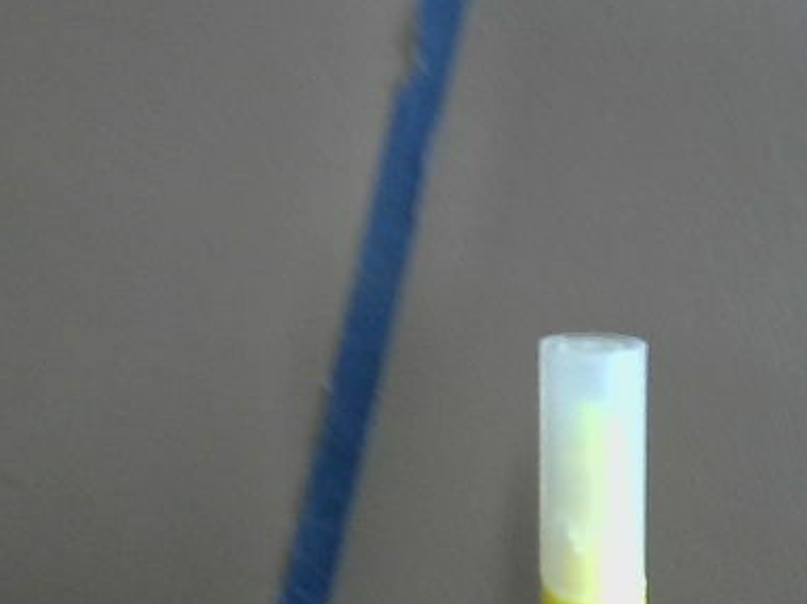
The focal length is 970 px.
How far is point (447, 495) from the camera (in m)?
0.192
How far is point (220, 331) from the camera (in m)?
0.193
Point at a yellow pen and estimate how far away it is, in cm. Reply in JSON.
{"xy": [593, 375], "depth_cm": 13.8}
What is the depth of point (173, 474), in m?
0.192
